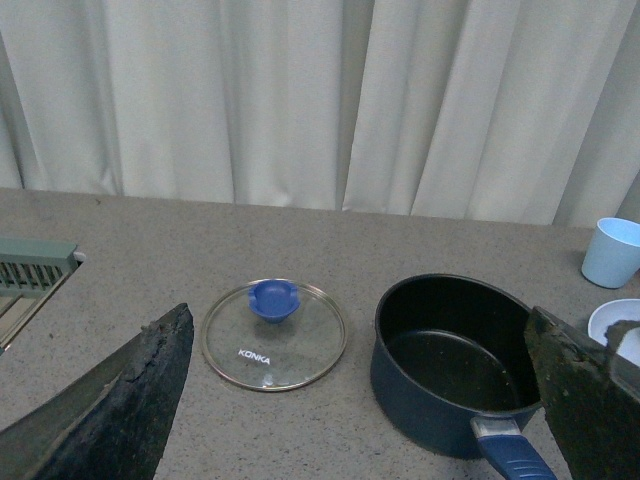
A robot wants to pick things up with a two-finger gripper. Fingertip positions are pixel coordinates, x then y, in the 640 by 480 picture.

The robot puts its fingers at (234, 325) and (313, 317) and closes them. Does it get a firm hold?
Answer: Yes

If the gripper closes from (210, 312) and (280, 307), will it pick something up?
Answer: No

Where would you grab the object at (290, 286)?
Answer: [[239, 318], [307, 316]]

